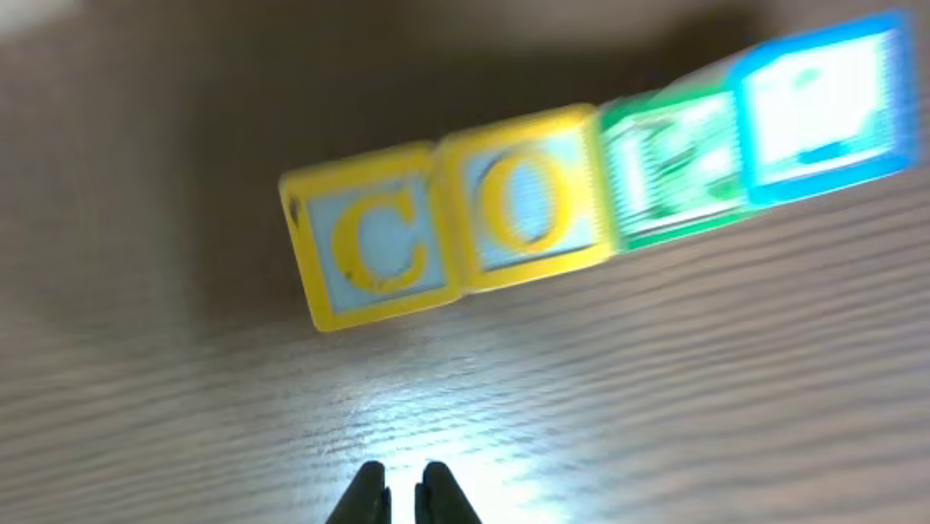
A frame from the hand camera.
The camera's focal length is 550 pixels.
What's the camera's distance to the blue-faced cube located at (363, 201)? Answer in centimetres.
9.8 centimetres
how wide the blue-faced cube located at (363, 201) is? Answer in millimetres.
28 millimetres
